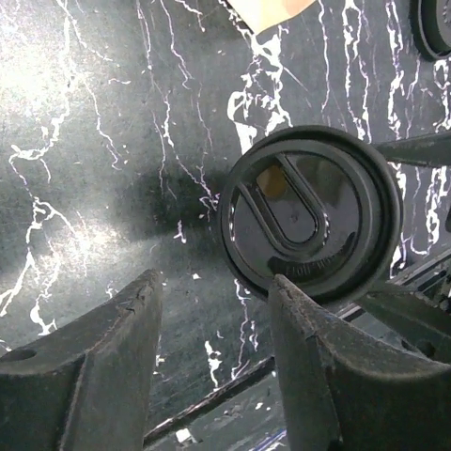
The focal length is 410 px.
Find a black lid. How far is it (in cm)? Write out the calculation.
Location: (308, 201)
Edges: (219, 214), (400, 214)
Size in pixels = 400 - 219 = 181 px
Physical size ≈ 8.1 cm
Distance = focal length × physical size / size in pixels = 410 × 8.1 / 181 = 18.3 cm
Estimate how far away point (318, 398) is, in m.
0.08
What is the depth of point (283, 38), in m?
0.30
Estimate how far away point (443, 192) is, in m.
0.47
